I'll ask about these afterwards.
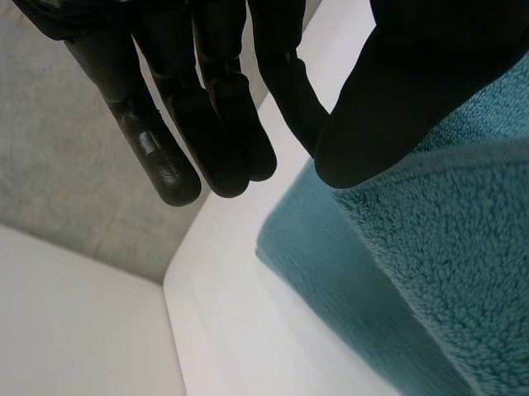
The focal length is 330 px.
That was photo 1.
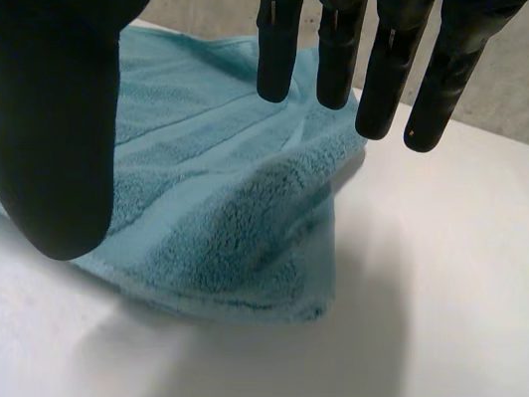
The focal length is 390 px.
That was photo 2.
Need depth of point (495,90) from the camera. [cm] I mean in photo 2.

58.9

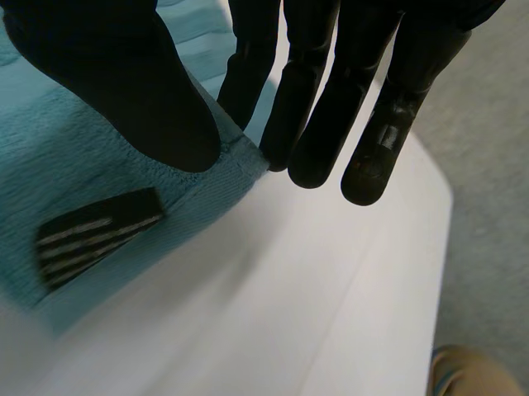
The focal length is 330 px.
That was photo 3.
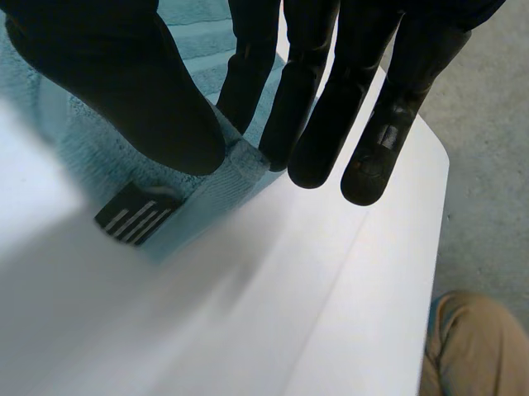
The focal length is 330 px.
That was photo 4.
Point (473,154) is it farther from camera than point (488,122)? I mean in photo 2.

No.

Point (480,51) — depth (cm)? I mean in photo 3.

52.6

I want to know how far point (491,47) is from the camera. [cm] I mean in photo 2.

56.8

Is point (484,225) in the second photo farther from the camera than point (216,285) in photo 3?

Yes.

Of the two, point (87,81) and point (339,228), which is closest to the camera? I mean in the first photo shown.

point (339,228)

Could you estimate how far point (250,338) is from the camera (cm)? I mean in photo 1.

32.0

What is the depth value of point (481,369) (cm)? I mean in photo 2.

15.9

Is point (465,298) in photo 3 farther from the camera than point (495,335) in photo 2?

Yes.

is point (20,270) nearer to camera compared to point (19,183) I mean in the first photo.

Yes.

